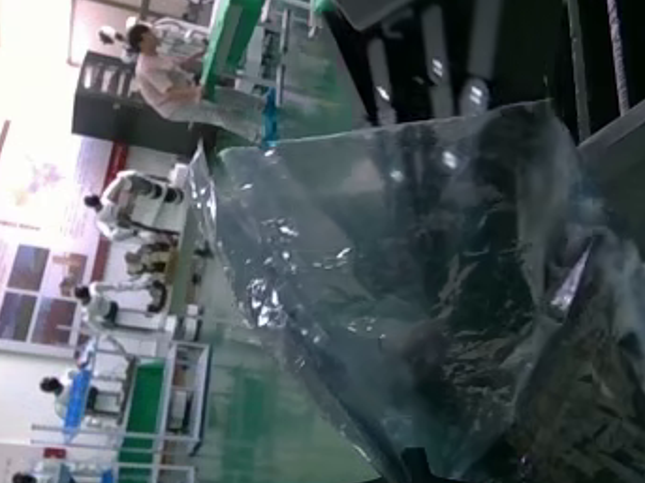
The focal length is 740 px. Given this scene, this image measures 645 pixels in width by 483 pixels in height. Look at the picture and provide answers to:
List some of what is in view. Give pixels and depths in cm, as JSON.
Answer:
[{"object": "packaging", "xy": [440, 265], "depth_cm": 18.6}]

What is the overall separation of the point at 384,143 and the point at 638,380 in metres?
0.092

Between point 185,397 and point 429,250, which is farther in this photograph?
point 185,397

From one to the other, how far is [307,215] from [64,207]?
8.016 meters

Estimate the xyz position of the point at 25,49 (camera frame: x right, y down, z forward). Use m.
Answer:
(-3.187, -2.071, 8.063)

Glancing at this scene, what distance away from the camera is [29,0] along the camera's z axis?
24.986ft

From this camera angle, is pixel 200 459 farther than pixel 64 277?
No

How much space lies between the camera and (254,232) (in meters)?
0.188

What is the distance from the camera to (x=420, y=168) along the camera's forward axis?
19.1cm

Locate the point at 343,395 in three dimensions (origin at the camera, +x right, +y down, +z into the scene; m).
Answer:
(0.005, 0.036, 0.176)

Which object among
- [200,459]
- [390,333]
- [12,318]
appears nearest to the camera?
[390,333]

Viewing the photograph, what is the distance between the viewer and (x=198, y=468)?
6.197 meters

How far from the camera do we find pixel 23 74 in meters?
8.001

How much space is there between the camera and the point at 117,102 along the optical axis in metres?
7.461

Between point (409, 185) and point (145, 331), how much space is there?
7003mm

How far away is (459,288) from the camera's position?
0.184 m

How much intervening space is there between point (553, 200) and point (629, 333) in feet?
0.135

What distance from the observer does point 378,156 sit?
19.3cm
